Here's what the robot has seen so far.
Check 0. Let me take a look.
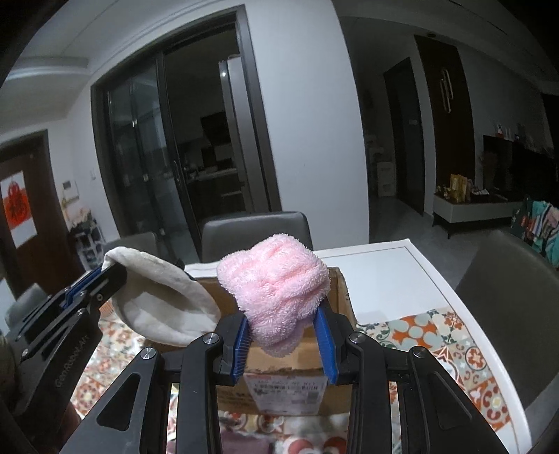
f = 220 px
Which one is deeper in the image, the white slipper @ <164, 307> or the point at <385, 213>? Looks like the point at <385, 213>.
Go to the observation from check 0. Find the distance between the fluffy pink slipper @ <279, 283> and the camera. Around 105 millimeters.
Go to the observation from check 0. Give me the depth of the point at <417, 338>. The depth is 287 millimeters.
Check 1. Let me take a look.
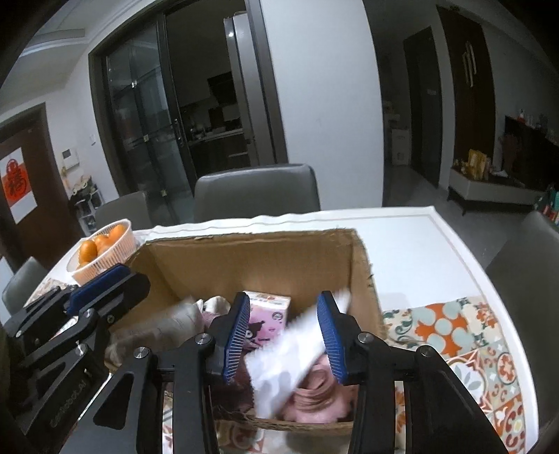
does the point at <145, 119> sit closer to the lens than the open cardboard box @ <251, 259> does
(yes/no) no
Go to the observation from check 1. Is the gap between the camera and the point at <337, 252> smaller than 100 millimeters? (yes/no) no
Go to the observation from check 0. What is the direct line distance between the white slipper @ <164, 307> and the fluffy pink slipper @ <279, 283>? They're about 109 millimeters apart.
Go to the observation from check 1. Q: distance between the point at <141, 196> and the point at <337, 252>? It's about 730 millimeters.
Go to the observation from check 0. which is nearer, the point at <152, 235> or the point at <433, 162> The point at <152, 235> is nearer.
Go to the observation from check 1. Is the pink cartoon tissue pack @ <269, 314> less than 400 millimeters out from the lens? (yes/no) yes
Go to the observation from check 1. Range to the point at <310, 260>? Looks like 192 millimeters.
